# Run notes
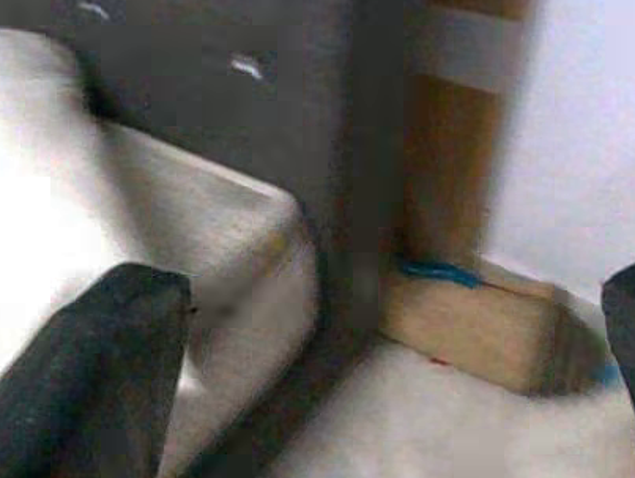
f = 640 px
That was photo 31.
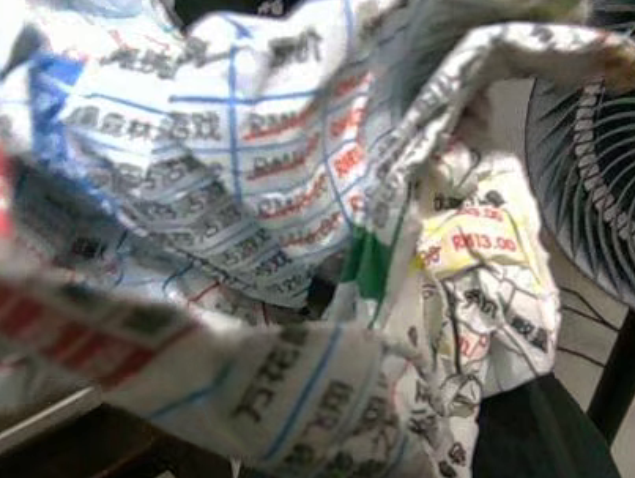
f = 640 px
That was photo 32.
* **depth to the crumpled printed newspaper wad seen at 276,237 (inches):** 2.5
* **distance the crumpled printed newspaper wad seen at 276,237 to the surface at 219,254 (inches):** 0.2
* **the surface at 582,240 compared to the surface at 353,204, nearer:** surface at 353,204
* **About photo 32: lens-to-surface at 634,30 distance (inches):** 15.5
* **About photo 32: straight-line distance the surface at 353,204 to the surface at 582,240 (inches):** 17.2
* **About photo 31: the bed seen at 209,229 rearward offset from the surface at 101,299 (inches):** 27.1
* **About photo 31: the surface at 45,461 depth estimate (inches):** 2.3
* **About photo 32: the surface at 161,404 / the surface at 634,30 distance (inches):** 16.7
